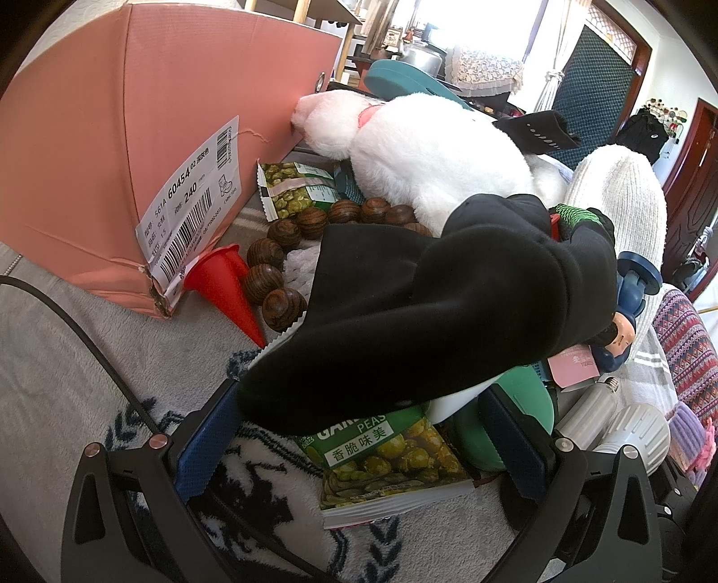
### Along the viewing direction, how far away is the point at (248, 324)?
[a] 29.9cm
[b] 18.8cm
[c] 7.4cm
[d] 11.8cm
[d]

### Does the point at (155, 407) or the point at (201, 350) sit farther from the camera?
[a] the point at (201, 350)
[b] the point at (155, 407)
[a]

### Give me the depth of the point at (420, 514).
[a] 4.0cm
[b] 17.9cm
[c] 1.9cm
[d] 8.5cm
[d]

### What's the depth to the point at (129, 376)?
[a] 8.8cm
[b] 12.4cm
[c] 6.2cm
[a]

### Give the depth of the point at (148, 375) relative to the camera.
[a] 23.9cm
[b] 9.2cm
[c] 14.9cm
[b]

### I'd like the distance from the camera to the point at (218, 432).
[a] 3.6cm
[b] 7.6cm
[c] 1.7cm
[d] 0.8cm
[b]

